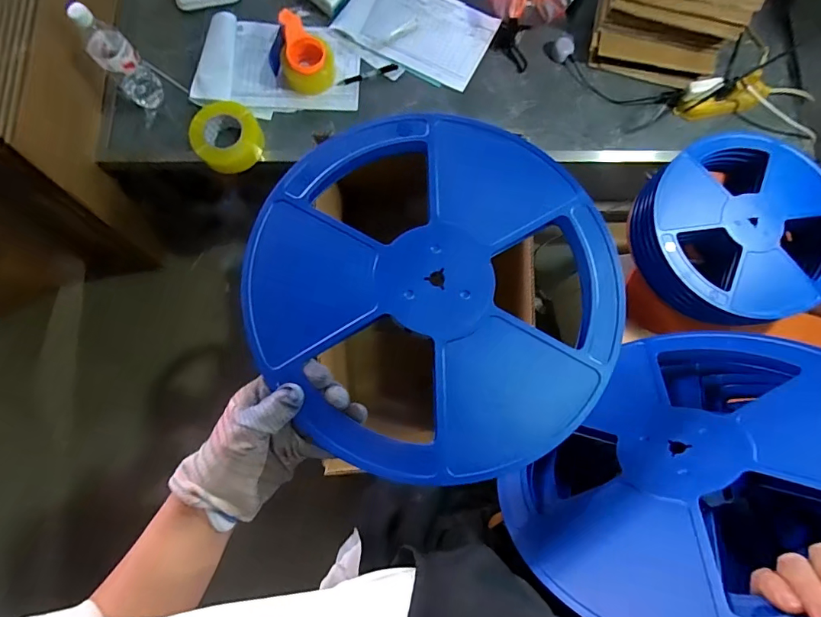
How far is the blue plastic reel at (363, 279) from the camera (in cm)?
37.6
